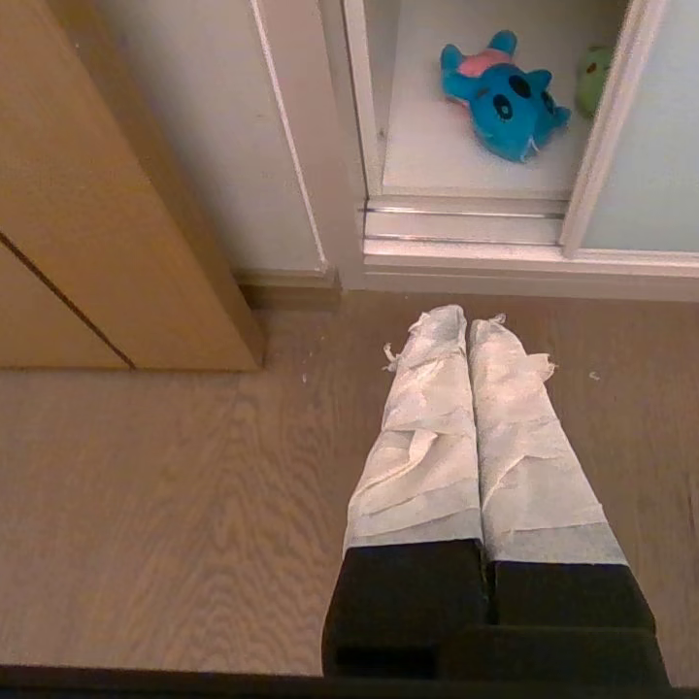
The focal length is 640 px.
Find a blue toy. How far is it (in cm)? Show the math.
Location: (518, 115)
Endpoints: (476, 54), (545, 145)
Span in pixels = sqrt((545 - 476)^2 + (145 - 54)^2) = 114 px
Real span ≈ 14.9 cm
Depth = focal length * real span / span in pixels = 640 * 14.9 / 114 = 83.6 cm
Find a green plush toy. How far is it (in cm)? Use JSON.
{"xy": [591, 69], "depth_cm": 81.6}
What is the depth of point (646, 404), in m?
0.775
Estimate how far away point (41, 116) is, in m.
0.411
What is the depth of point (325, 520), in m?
0.725
